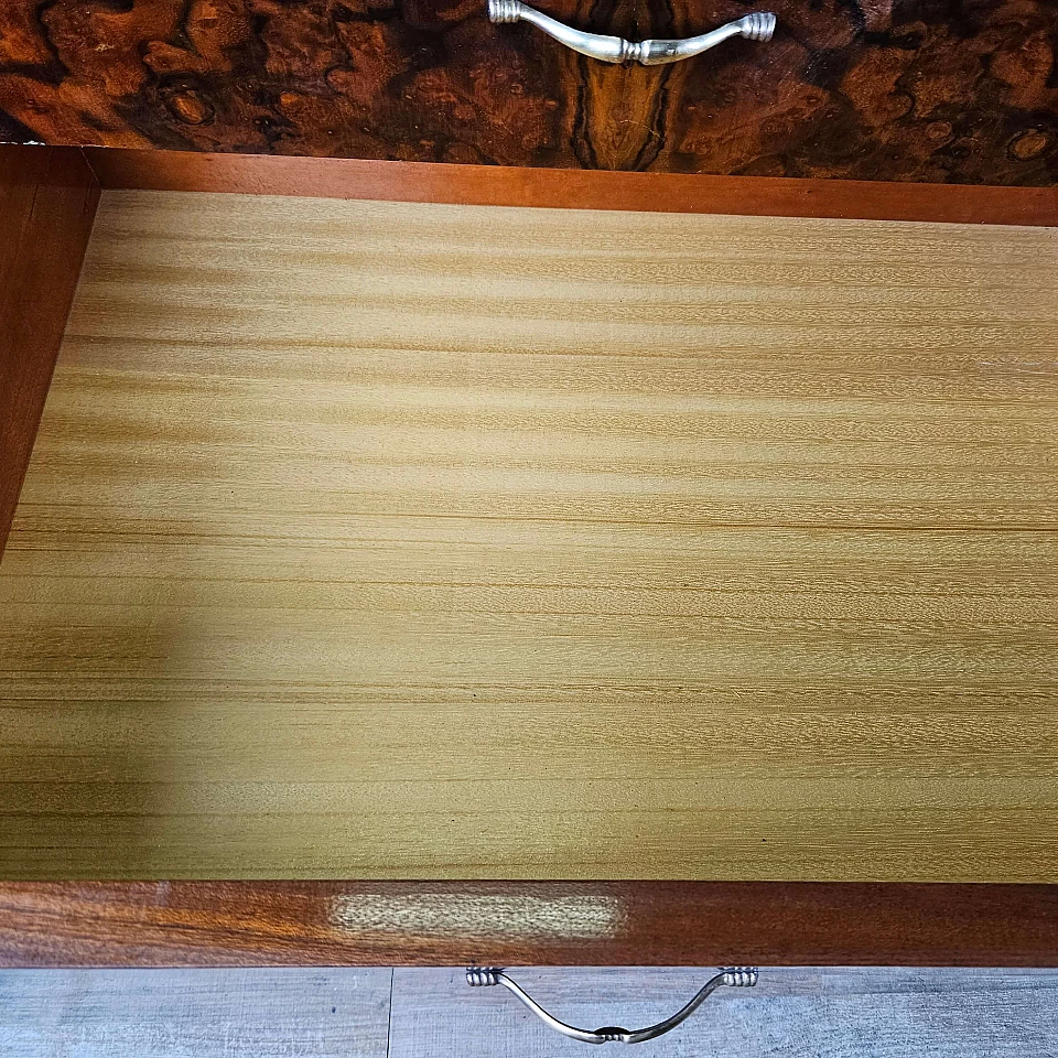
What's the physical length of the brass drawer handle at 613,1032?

115 millimetres

